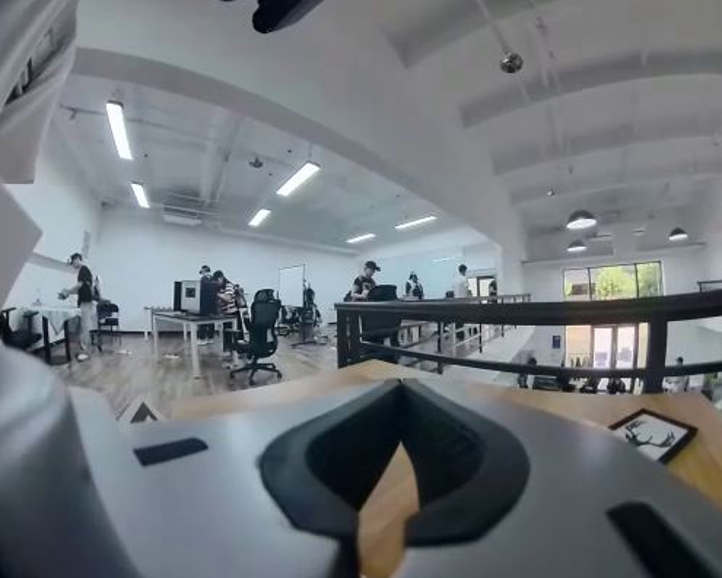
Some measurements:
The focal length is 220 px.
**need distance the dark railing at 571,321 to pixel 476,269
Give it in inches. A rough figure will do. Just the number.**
183

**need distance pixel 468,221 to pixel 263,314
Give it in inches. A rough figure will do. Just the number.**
121

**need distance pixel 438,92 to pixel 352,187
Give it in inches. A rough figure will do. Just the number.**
114

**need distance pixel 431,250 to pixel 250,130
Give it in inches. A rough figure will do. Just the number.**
174

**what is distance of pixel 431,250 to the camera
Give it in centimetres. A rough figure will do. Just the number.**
511

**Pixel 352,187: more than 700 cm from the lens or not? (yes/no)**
No

